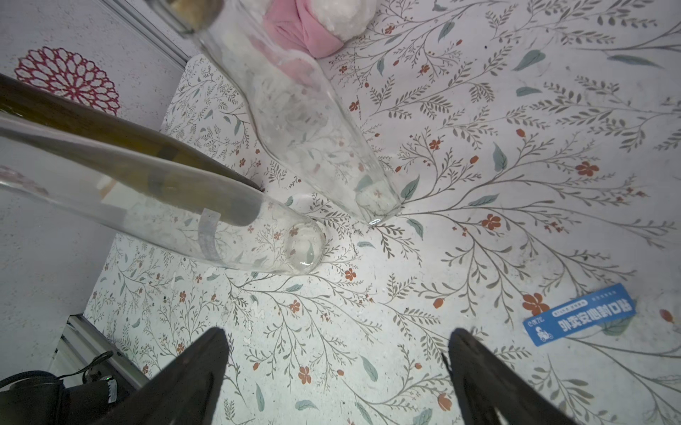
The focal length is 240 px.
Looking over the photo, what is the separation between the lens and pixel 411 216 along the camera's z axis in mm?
285

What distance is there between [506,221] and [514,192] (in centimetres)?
3.0

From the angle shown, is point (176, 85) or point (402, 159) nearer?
point (402, 159)

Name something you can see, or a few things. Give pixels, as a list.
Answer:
- pale strip (208, 236)

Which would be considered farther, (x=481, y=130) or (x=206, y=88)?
(x=206, y=88)

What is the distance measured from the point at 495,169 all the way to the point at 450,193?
50 millimetres

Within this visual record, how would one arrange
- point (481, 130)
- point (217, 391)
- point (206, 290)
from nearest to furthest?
1. point (217, 391)
2. point (481, 130)
3. point (206, 290)

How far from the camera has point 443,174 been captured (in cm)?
28.2

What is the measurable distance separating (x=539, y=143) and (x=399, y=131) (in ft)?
0.498

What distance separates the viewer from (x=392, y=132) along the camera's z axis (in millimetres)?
330

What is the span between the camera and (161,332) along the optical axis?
429 millimetres

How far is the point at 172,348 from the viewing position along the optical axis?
0.406 m

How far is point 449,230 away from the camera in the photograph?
262 mm

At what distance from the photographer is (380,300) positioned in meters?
0.274

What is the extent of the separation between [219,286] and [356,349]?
25.4 cm

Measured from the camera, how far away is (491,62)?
0.295 metres

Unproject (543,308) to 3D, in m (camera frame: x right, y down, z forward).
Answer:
(0.182, 0.083, 0.210)

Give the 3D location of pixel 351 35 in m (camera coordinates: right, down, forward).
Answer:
(0.023, -0.259, 0.384)
